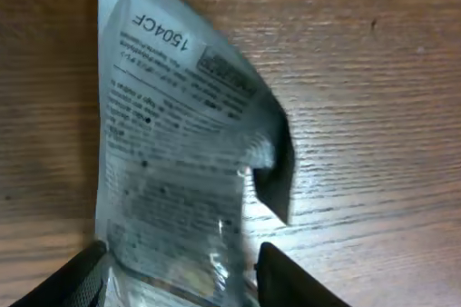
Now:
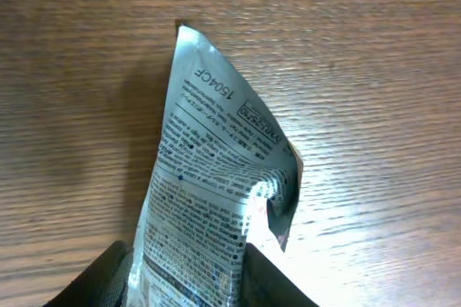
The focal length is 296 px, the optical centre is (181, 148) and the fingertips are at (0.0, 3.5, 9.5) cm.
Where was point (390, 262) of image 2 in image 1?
[408, 256]
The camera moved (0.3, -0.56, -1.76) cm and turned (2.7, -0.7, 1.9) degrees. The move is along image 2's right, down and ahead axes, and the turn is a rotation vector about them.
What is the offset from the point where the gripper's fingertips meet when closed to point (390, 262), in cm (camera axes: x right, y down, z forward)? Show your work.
In image 1: (408, 256)
Lens distortion: small
Corrected for the turn = (408, 256) rotated by (-2.7, 0.7, -1.9) degrees = (422, 265)
Shift in x = 422 - 390 = 32 px
Pixels from centre = 422 - 181 = 241 px
Depth = (focal length * move right - pixels from centre * move ahead) / shift = (296 * 0.3 - 241 * (-1.76)) / 32 = (88.8 - (-424.16)) / 32 = 512.96 / 32 = 16.0 cm
Right of the camera ~ 11.5 cm
Down from the camera ~ 6.3 cm
Offset = (right, down, depth) - fingertips = (11.5, 6.3, 16.0) - (0.0, 3.5, 9.5) = (11.5, 2.8, 6.5) cm
If I closed now, would that point be between the fingertips? no
